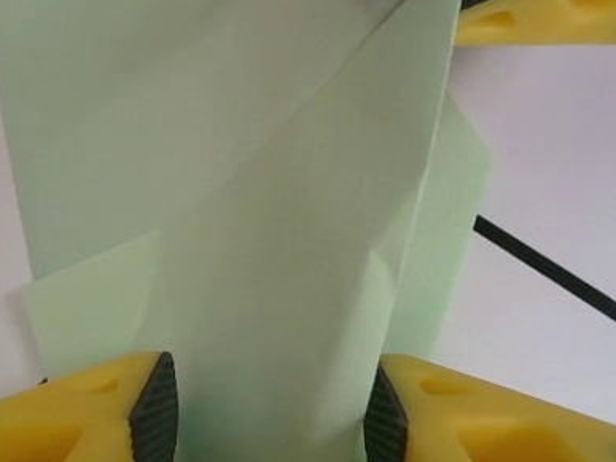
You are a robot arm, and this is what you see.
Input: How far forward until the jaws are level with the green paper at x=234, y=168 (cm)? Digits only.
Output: 4.6
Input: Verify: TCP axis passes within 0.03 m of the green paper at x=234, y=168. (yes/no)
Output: Yes.
